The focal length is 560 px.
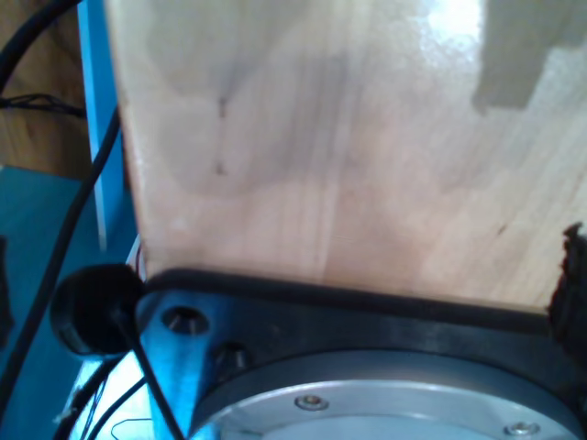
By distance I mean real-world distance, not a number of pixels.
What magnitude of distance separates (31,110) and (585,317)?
1.27m

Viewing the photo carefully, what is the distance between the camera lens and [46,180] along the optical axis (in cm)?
125.5

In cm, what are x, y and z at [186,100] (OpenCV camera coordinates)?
(-2.0, -2.3, 10.5)

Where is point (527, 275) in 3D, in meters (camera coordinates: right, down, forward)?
(0.054, 0.012, 0.129)

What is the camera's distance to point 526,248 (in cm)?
12.3

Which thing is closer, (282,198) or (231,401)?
(282,198)

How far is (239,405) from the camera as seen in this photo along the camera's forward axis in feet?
0.47

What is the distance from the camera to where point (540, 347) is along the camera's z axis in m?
0.14

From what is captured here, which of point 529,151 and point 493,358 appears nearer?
point 529,151

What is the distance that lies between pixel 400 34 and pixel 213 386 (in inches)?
4.02

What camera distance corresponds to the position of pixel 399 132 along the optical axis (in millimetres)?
105

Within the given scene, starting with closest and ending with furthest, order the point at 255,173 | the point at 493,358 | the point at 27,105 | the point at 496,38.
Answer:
the point at 496,38, the point at 255,173, the point at 493,358, the point at 27,105

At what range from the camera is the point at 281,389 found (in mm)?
137

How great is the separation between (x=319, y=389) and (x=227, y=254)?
1.56 inches

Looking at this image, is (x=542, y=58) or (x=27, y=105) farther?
(x=27, y=105)

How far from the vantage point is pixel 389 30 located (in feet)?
0.30

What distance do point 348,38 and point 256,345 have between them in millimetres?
85

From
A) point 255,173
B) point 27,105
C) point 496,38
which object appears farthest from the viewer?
point 27,105

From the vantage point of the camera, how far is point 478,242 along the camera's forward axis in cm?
12.3

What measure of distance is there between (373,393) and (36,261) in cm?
108.7

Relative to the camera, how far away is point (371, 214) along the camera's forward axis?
120 millimetres

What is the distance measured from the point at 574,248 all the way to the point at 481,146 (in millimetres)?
38

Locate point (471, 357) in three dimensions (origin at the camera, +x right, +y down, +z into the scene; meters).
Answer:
(0.045, 0.033, 0.139)
